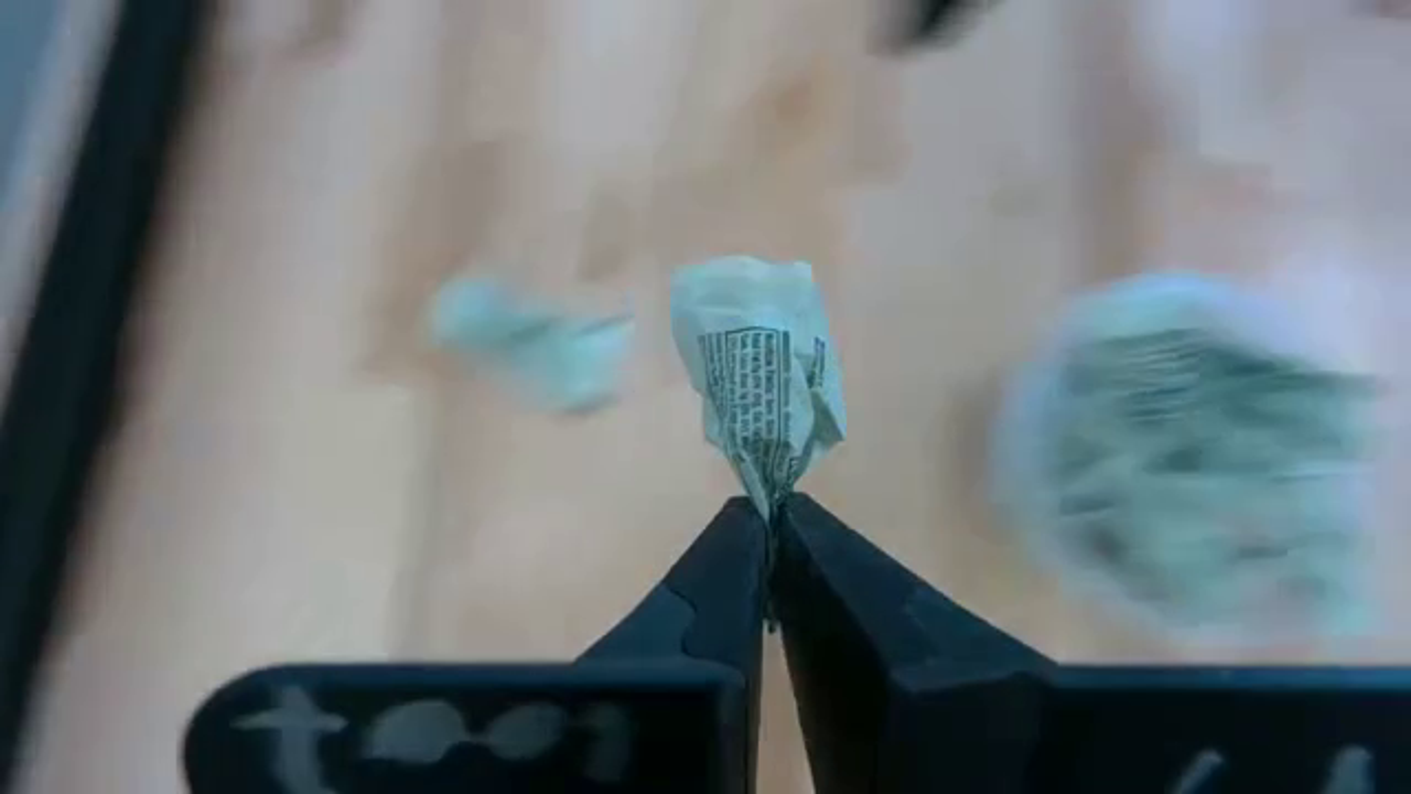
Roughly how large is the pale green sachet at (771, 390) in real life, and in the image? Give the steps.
Physical span: about 3.6 cm
Edges: (727, 258), (800, 475)
Span in the image = sqrt((800 - 727)^2 + (475 - 258)^2) = 229 px
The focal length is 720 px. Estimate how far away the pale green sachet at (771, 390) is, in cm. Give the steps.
Depth = focal length * physical span / span in the image = 720 * 3.6 / 229 = 11.3 cm
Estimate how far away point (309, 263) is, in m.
0.232
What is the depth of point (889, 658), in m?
0.060
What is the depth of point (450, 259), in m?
0.237
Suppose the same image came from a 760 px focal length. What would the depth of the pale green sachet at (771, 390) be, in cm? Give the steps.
Depth = focal length * physical span / span in the image = 760 * 3.6 / 229 = 11.9 cm
